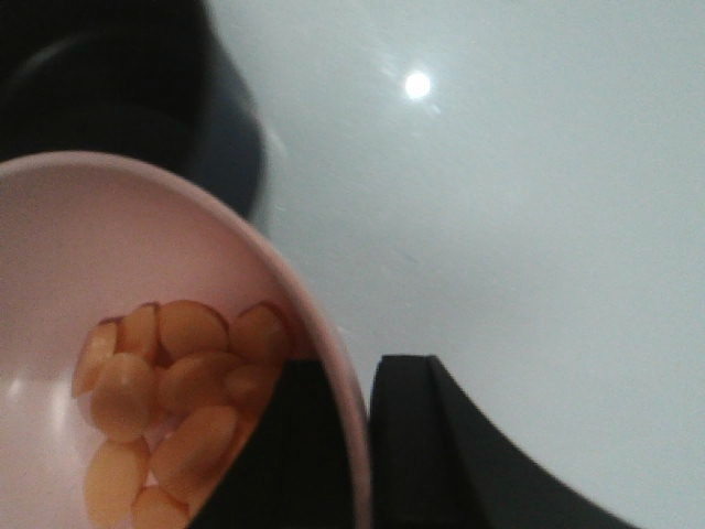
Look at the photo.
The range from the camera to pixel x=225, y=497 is 7.9 cm.
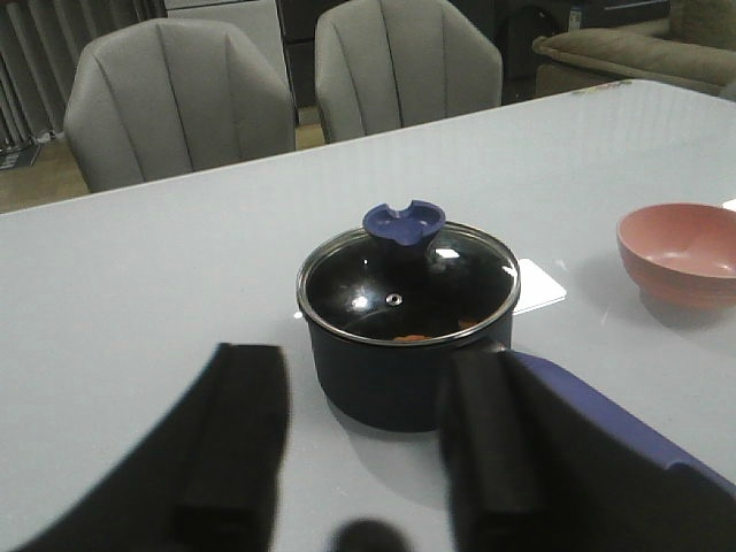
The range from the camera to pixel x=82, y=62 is 122.0 cm.
